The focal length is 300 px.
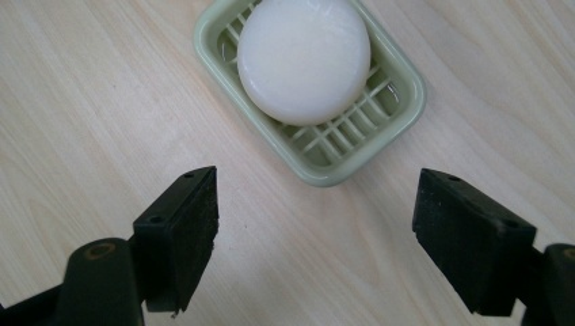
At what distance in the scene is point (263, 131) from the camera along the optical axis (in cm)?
16.0

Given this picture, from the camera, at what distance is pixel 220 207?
0.198 meters

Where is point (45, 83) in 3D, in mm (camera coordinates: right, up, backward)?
(-169, 56, -205)

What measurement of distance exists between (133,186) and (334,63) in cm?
15.8

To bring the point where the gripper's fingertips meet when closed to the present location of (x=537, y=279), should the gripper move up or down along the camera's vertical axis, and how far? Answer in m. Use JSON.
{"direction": "down", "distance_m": 0.016}

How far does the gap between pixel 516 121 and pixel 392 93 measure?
82 mm

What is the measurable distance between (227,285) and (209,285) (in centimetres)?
1.3

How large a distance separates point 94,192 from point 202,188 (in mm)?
164

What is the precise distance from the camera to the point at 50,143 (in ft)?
0.679

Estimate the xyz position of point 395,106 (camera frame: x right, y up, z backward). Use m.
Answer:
(0.061, 0.032, -0.165)

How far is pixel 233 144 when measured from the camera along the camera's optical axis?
19.4 centimetres

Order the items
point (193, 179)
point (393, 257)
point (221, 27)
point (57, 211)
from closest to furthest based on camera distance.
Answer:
1. point (193, 179)
2. point (221, 27)
3. point (393, 257)
4. point (57, 211)

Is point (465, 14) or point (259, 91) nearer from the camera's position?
point (259, 91)

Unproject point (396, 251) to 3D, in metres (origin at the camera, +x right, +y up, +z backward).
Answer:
(0.071, -0.057, -0.189)

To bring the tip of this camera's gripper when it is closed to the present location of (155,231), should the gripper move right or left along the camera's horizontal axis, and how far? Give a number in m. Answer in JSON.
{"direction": "left", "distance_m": 0.038}

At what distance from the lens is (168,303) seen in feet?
0.230

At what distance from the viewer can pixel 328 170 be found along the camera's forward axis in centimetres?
16.0

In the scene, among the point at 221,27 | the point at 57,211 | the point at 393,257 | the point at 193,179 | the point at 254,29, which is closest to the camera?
the point at 193,179

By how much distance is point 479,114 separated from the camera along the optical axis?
0.179m

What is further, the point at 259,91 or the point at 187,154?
the point at 187,154

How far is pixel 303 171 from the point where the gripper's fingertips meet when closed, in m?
0.047

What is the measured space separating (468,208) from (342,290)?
141 mm

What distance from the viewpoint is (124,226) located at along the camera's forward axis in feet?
0.675

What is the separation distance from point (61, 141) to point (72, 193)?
0.037 meters

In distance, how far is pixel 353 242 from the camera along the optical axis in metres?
0.191

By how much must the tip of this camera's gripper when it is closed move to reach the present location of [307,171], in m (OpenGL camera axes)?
(0.002, 0.004, -0.047)

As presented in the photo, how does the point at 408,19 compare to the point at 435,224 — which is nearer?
the point at 435,224
